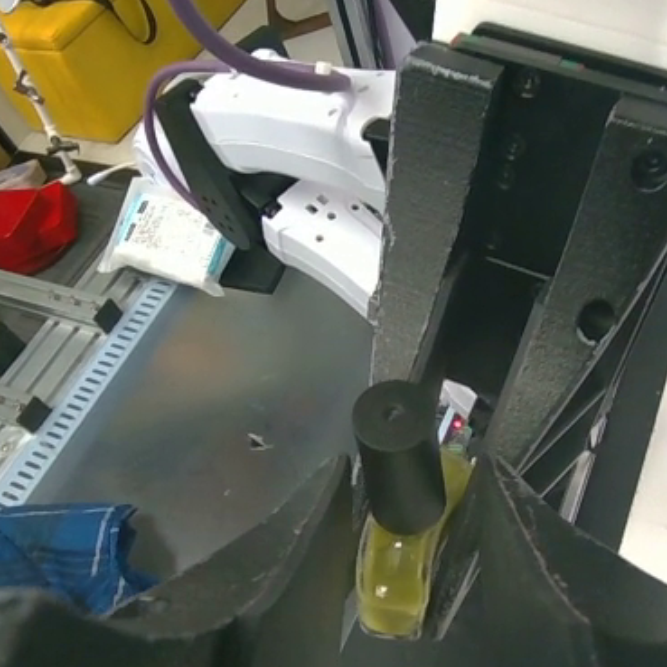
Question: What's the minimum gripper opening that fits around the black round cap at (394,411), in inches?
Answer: Probably around 0.5 inches.

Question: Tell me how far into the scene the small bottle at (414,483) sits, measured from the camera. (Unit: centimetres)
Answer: Around 12.5 centimetres.

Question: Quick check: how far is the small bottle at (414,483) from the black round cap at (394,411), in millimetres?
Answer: About 14 millimetres.

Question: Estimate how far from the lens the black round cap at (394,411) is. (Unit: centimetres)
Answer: Roughly 12.0 centimetres from the viewpoint.

